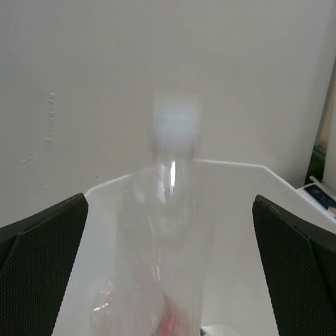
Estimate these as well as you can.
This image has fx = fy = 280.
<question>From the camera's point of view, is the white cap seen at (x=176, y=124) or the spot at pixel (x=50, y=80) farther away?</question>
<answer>the white cap seen at (x=176, y=124)</answer>
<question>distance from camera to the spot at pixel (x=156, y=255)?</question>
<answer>306 mm</answer>
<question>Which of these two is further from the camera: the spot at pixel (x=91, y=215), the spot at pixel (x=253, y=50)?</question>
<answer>the spot at pixel (x=253, y=50)</answer>
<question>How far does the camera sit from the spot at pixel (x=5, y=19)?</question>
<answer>340 mm</answer>
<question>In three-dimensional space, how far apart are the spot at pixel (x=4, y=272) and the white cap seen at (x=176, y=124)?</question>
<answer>416 mm</answer>
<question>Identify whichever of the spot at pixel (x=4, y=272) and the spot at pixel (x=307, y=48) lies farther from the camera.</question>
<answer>the spot at pixel (x=307, y=48)</answer>
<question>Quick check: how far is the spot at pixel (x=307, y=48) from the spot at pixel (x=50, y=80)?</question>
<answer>416 mm</answer>
